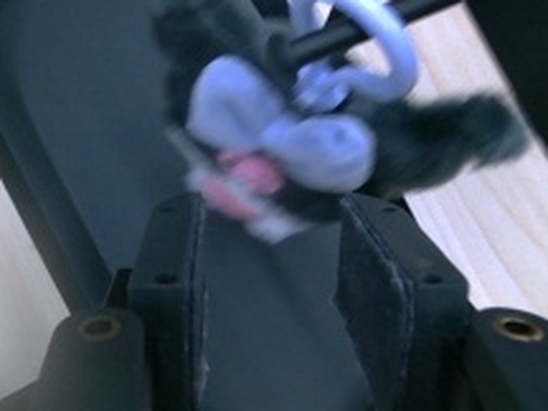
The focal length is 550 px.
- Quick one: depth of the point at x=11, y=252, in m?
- About 0.262 metres.
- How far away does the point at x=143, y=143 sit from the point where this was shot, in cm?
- Its depth is about 27.3 centimetres.
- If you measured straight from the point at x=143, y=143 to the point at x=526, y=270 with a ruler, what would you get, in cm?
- I get 20.3 centimetres.
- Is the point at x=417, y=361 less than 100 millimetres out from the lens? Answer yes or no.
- Yes
